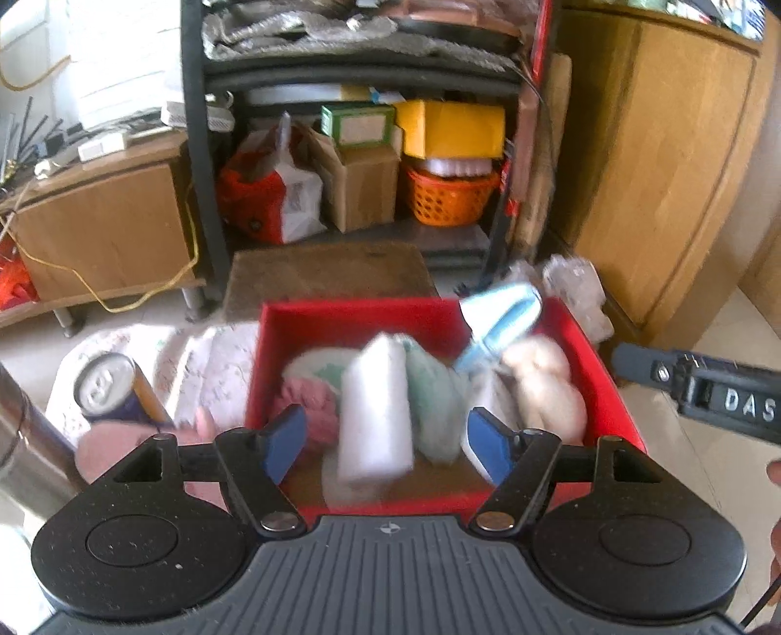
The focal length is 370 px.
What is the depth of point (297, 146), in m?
0.671
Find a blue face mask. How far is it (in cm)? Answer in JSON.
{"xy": [502, 317], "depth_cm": 30.7}
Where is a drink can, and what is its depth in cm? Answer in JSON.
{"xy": [104, 386], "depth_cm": 17.9}
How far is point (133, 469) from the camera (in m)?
0.070
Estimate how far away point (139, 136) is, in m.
0.489
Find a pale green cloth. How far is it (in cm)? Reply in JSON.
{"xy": [433, 399], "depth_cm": 27.6}
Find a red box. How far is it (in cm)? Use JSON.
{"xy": [606, 386], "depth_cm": 26.6}
